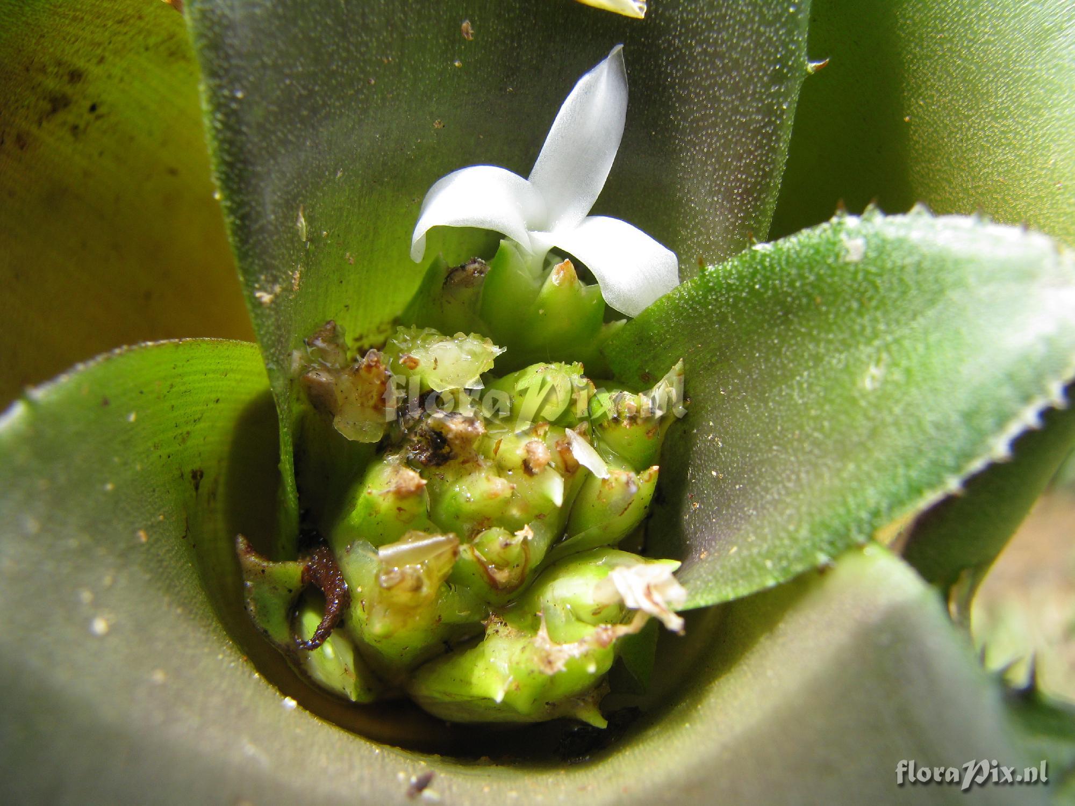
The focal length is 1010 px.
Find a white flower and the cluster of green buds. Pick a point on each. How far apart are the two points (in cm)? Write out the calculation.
White flower: pixel (563, 198), depth ≈ 9.1 cm
Cluster of green buds: pixel (491, 454), depth ≈ 8.5 cm
Gap across the image ≈ 2.4 cm
Depth gap = 9.1 − 8.5 = 0.6 cm
Total distance = √(gap across the image² + depth gap²) = √(2.4² + 0.6²) = 2.5 cm
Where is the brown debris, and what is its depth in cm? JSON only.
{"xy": [331, 591], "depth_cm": 8.4}
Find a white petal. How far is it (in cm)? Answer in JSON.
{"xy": [581, 144], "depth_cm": 9.0}
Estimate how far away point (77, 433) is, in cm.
7.1
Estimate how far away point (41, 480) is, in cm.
6.8
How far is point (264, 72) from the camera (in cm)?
7.6
